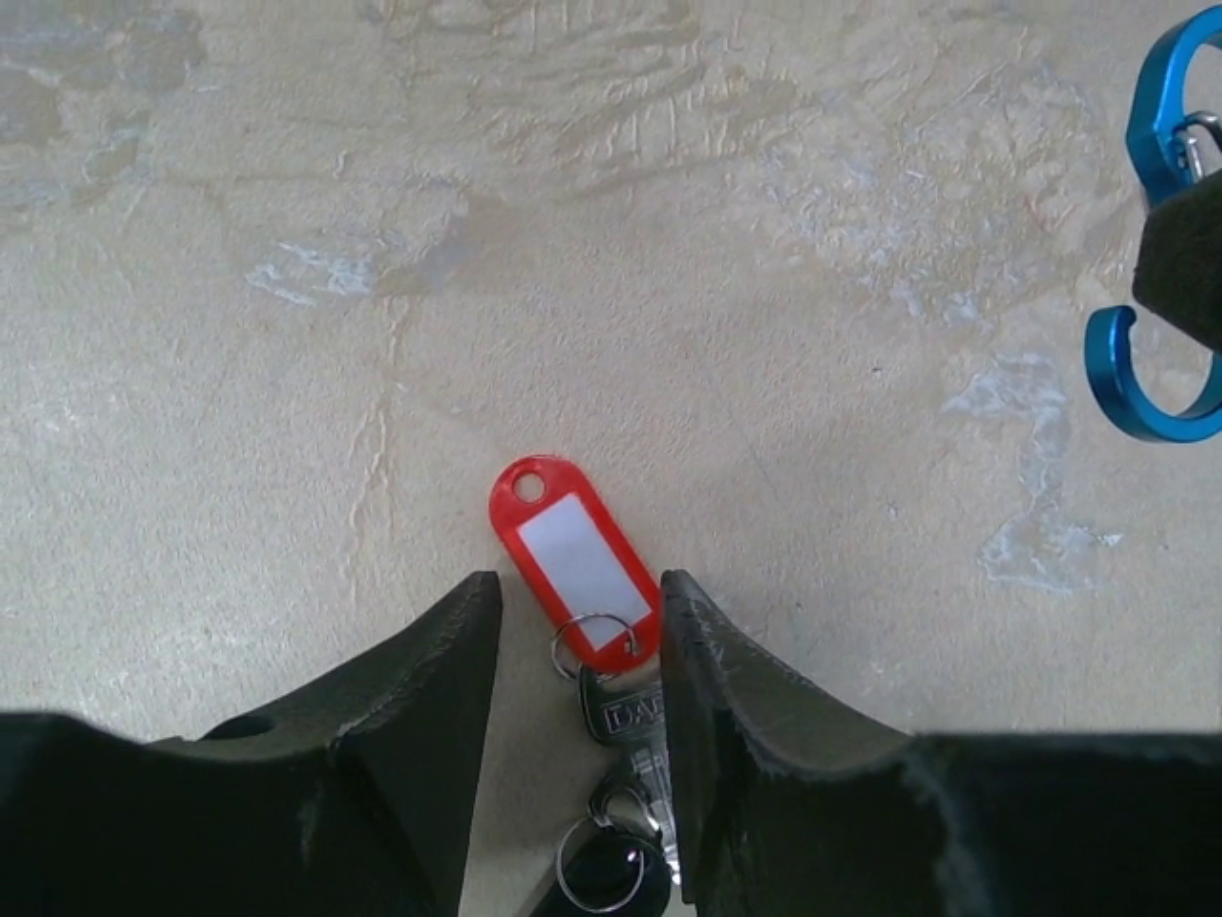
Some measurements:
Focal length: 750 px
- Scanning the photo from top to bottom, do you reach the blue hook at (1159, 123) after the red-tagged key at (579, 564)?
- no
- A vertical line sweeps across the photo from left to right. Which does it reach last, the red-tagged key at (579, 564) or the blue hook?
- the blue hook
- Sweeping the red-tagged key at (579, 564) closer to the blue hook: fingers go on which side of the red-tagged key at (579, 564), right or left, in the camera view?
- left
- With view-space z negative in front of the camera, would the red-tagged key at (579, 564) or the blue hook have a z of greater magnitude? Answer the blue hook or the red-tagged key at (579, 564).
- the red-tagged key
